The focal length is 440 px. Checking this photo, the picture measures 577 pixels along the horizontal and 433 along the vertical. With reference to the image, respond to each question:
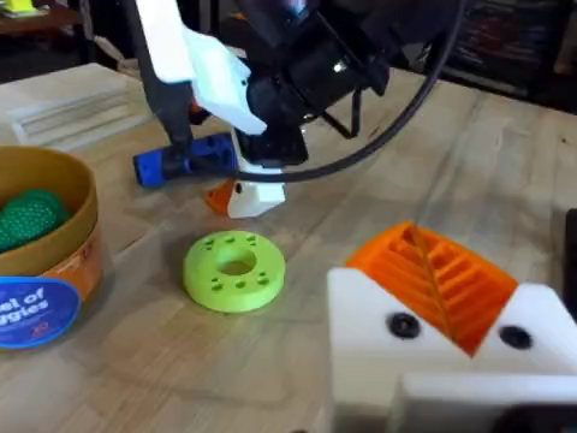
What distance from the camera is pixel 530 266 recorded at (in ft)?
1.467

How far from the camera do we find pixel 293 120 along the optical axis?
1.216ft

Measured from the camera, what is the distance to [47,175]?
0.362m

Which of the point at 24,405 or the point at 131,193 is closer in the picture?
the point at 24,405

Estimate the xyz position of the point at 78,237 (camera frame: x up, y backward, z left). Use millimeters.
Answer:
(-14, -297, 139)

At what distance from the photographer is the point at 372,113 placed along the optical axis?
0.737 metres

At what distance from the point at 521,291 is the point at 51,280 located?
0.906ft

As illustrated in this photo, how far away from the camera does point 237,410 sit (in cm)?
29.6

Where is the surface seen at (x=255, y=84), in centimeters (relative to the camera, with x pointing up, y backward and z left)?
(10.7, -35.9, 2.7)

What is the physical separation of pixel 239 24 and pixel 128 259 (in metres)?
0.655

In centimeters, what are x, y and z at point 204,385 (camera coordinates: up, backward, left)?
(-11.9, -30.9, 5.8)

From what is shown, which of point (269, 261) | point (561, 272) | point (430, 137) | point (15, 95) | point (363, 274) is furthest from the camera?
point (430, 137)

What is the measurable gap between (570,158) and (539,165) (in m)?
0.075

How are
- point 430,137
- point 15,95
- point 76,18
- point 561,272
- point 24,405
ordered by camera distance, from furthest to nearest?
point 76,18, point 430,137, point 15,95, point 561,272, point 24,405

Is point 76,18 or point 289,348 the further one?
point 76,18

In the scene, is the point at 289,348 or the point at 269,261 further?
the point at 269,261

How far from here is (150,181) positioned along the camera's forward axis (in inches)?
19.48

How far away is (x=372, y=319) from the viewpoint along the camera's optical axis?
116 mm

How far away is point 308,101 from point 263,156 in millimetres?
67

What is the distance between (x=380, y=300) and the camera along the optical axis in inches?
4.81

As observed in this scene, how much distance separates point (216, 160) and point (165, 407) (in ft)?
0.954

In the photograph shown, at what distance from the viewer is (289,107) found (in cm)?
35.7
